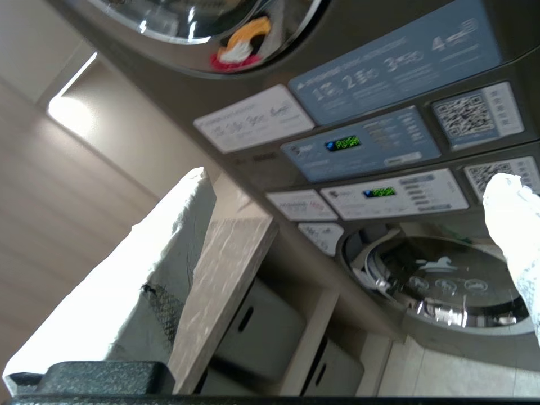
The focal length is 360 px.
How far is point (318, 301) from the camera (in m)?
1.336
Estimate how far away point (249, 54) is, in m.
0.601
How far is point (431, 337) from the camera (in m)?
1.288
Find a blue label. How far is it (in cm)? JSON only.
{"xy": [442, 48], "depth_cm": 45.2}
